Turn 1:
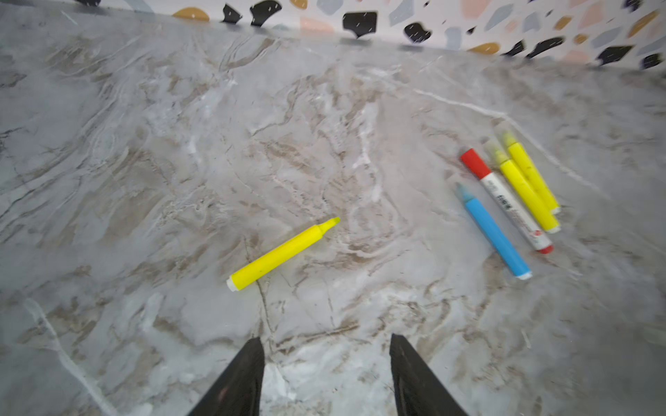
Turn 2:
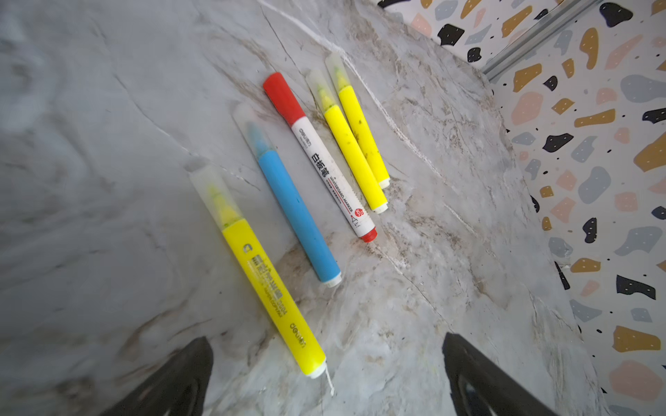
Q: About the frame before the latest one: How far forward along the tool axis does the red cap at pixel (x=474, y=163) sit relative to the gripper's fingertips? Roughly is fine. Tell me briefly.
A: Something like 233 millimetres.
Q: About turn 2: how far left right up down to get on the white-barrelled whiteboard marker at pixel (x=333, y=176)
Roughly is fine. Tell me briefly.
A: That's 5 millimetres to the right and 32 millimetres up.
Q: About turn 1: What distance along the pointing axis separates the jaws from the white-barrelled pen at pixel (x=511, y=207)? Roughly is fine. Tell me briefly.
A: About 193 millimetres, forward only.
